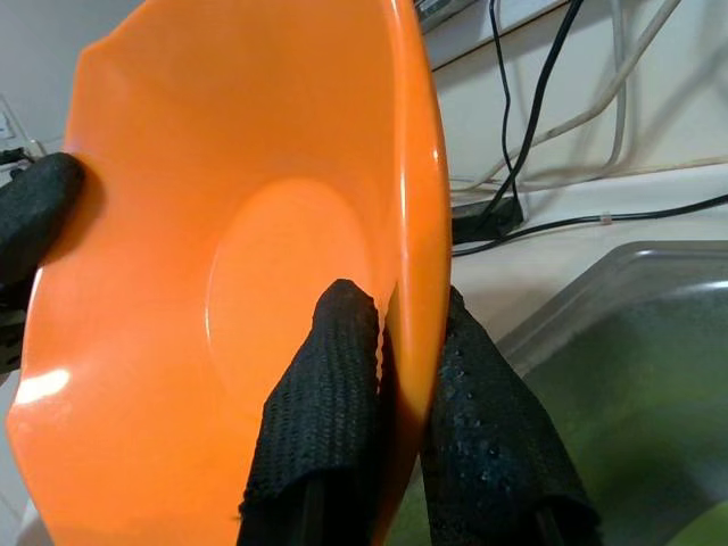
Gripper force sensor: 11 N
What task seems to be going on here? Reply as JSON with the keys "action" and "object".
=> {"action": "holding or moving", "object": "orange dish"}
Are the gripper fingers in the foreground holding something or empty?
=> Holding something
The point at column 300, row 495 or the plate near column 228, row 250, farther from camera?
=> In this photo, of the point at column 300, row 495 and the plate near column 228, row 250, the more distant one is the plate near column 228, row 250.
Distance from the plate near column 228, row 250 to the point at column 328, row 336 (cm)?
=> Taking depth into account, the point at column 328, row 336 and the plate near column 228, row 250 are 13.5 centimeters apart.
How far is the point at column 104, row 52 from where the picture was taken (cm)?
=> In camera coordinates, the point at column 104, row 52 has a depth of 17.7 centimeters.
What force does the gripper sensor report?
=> 11 N
What's the length of the vector from the point at column 623, row 441 to the point at column 325, row 341 (cm)?
=> The actual distance between the point at column 623, row 441 and the point at column 325, row 341 is close to 30.5 centimeters.
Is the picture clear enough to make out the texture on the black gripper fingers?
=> Yes, the ridged texture on the black fingers can be made out.
